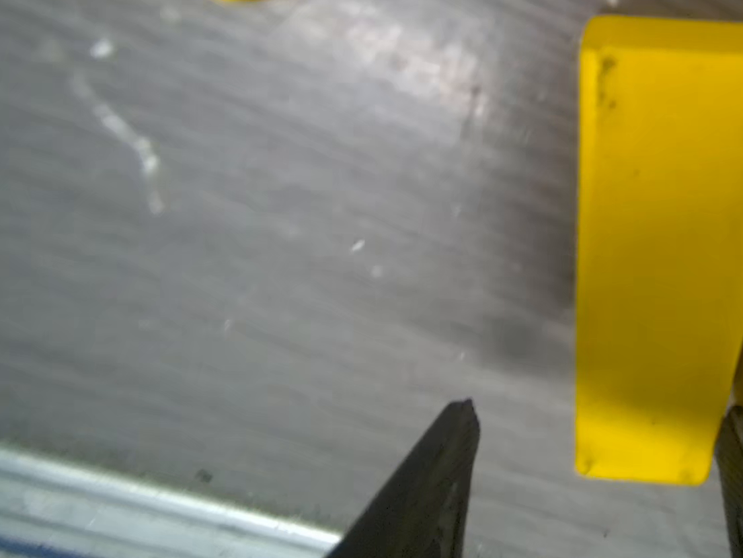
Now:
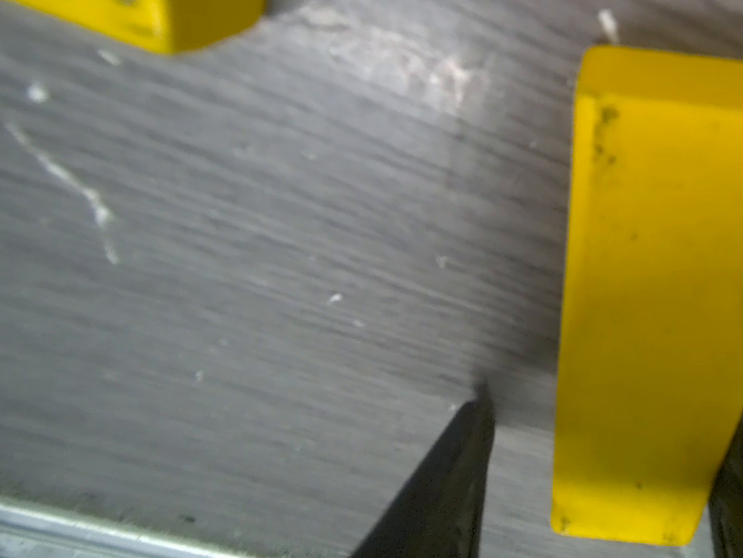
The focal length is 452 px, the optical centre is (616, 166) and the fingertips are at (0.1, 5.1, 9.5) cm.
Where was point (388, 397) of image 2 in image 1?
[402, 346]
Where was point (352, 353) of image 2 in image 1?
[370, 301]
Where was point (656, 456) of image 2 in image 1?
[667, 388]
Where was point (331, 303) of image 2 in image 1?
[353, 251]
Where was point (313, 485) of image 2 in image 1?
[327, 438]
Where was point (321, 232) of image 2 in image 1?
[347, 181]
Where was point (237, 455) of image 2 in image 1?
[257, 407]
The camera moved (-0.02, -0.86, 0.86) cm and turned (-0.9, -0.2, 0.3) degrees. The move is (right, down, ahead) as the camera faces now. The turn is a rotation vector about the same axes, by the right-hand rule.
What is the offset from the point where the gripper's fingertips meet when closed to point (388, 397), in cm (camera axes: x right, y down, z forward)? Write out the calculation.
Match in image 1: (402, 346)
Lens distortion: small
Corrected for the turn = (402, 346) rotated by (0.9, 0.2, -0.3) degrees = (406, 339)
Parallax in y = 339 - 397 = -58 px
Pixels from centre = 339 - 166 = 173 px
Depth = (focal length · move down - pixels from centre · move ahead) / parallax = (452 · (-0.86) - 173 · 0.86) / (-58) = (-388.72 - 148.78) / (-58) = -537.5 / (-58) = 9.3 cm
Right of the camera ≈ -4.7 cm
Down from the camera ≈ 4.4 cm
From the fingertips = (right, down, depth) - fingertips = (-4.7, 4.4, 9.3) - (0.1, 5.1, 9.5) = (-4.8, -0.7, -0.2) cm
If I closed now, would that point be between the fingertips? maybe
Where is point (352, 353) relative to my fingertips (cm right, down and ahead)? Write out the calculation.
Match in image 1: (370, 301)
Lens distortion: small
Corrected for the turn = (370, 301) rotated by (0.9, 0.2, -0.3) degrees = (374, 294)
Parallax in y = 294 - 353 = -59 px
Pixels from centre = 294 - 166 = 128 px
Depth = (focal length · move down - pixels from centre · move ahead) / parallax = (452 · (-0.86) - 128 · 0.86) / (-59) = (-388.72 - 110.08) / (-59) = -498.8 / (-59) = 8.5 cm
Right of the camera ≈ -4.9 cm
Down from the camera ≈ 3.3 cm
From the fingertips = (right, down, depth) - fingertips = (-4.9, 3.3, 8.5) - (0.1, 5.1, 9.5) = (-5.0, -1.8, -1.0) cm
If I closed now, would that point be between the fingertips? no
